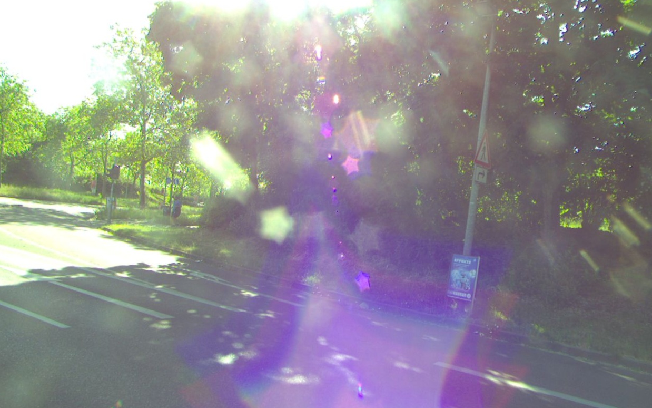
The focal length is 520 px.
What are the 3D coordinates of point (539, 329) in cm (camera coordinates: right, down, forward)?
(404, 228, 966)

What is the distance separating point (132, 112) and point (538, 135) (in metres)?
34.2

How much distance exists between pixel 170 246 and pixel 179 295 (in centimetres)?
852

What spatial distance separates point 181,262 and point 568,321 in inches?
399

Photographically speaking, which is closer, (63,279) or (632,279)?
(63,279)

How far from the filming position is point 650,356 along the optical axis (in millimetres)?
8247

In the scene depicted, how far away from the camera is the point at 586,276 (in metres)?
11.8

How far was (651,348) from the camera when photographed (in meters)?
8.98

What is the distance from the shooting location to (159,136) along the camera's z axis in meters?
39.9

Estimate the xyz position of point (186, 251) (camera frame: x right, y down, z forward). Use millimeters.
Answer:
(-4407, 1458, 16522)

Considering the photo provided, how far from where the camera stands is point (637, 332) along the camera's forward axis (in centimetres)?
1018

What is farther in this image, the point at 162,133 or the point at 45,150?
the point at 45,150

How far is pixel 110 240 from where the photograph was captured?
61.1 feet

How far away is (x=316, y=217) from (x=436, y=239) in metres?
4.22

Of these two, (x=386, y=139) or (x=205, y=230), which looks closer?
(x=386, y=139)

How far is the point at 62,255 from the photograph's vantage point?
12.8 m

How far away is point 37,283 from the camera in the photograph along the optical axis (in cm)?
849

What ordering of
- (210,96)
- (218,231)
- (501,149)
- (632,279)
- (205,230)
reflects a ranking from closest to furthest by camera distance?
1. (501,149)
2. (632,279)
3. (210,96)
4. (218,231)
5. (205,230)

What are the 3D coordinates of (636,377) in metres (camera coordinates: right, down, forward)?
(4.57, 2.46, 7.44)

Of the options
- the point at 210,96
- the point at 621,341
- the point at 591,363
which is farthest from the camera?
the point at 210,96

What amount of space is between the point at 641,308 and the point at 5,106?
163 ft

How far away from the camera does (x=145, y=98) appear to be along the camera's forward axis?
1510 inches

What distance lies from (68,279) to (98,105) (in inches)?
1346
